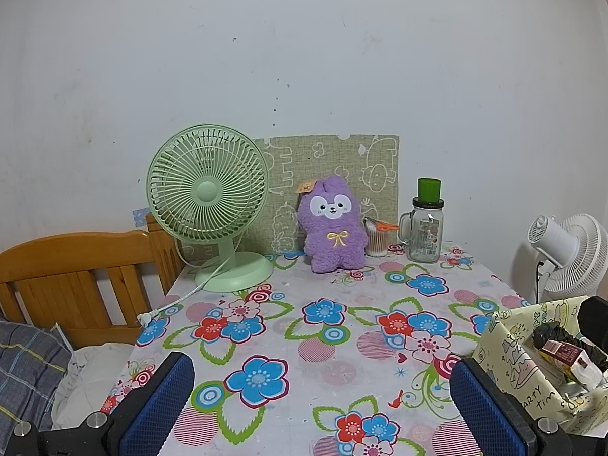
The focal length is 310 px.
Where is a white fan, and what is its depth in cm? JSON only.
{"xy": [577, 245], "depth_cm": 67.3}
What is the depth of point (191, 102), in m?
0.605
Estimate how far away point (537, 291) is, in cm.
76.6
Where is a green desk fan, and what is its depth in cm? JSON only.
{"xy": [206, 177], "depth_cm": 46.7}
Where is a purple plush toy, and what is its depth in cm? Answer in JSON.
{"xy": [329, 216], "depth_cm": 65.3}
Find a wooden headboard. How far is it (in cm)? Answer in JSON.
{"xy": [70, 291], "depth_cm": 69.7}
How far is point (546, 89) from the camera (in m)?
0.668
